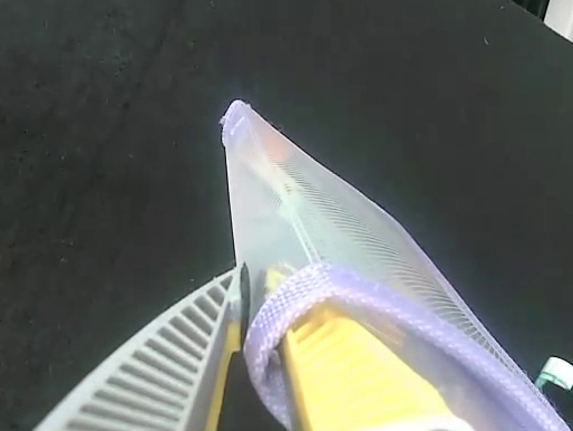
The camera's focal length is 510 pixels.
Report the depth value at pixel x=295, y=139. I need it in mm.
324 millimetres
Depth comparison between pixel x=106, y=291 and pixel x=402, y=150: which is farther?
pixel x=402, y=150
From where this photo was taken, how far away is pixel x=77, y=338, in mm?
273 millimetres
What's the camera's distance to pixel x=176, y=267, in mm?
291 millimetres
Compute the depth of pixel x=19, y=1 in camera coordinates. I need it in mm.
296 millimetres
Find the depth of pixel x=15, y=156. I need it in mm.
281 millimetres
